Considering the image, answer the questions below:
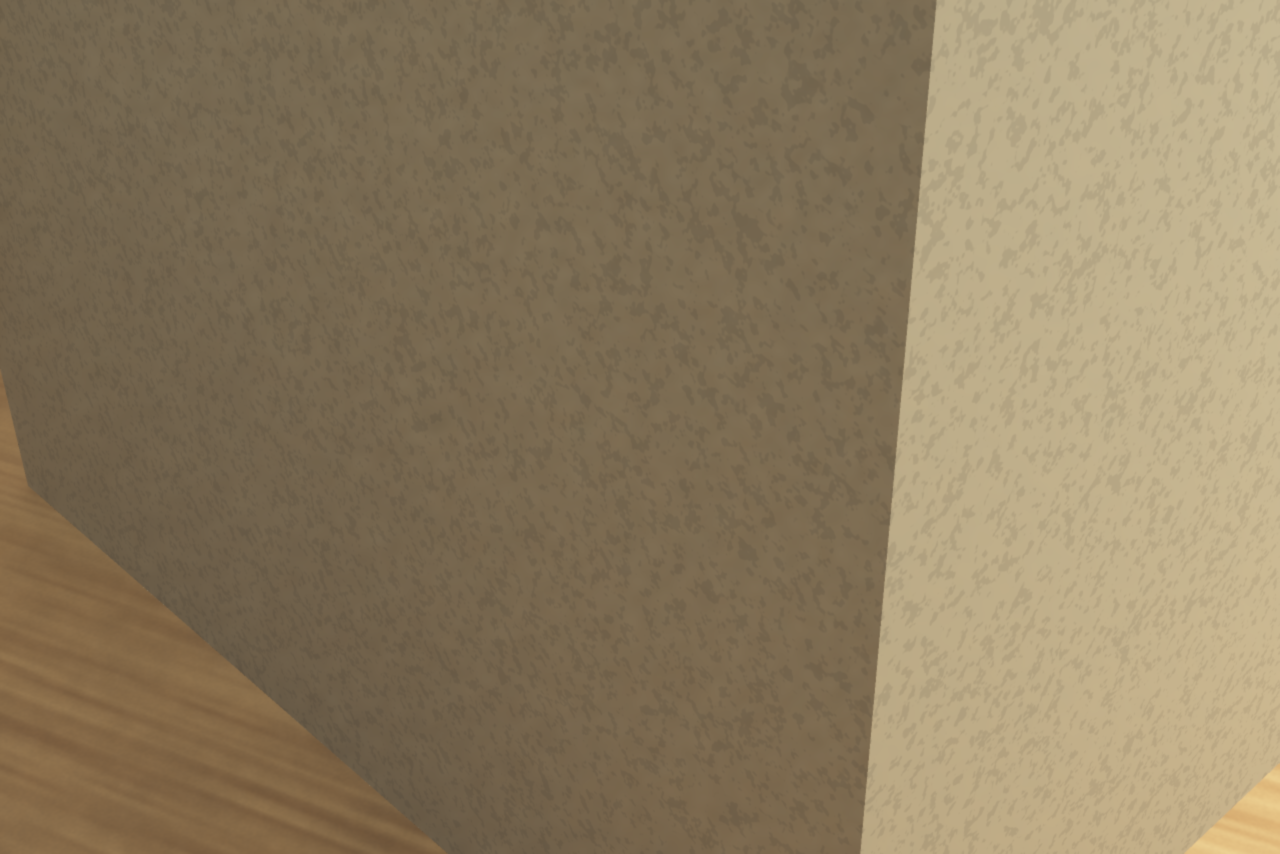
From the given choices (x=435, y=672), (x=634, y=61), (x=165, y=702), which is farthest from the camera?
(x=165, y=702)

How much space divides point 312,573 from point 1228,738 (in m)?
0.167

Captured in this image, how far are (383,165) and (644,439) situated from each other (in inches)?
2.26

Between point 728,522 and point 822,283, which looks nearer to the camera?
point 822,283

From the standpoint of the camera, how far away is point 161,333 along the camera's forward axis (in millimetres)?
318

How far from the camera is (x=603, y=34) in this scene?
0.634 ft

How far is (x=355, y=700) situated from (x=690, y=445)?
131 millimetres

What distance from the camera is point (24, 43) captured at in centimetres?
31.5

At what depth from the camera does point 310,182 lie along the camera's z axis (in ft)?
0.838

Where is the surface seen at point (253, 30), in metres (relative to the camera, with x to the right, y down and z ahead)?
(-0.057, -0.059, 0.251)

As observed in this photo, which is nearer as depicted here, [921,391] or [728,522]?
[921,391]

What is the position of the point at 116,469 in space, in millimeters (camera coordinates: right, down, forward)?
(-113, 9, 364)

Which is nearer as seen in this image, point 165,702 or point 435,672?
point 435,672

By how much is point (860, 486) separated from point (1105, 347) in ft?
0.135

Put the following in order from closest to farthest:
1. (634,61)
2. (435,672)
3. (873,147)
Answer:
(873,147), (634,61), (435,672)

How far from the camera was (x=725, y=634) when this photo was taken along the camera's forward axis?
21.9 cm

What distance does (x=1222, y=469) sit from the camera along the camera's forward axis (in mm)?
250

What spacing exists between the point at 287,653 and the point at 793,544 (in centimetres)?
15.9

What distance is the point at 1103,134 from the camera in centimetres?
18.8

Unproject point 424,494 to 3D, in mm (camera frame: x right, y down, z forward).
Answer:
(-34, 11, 266)

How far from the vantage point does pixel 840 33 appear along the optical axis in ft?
0.547

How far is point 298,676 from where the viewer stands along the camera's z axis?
33.2 cm

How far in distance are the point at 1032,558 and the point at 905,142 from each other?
0.237 feet
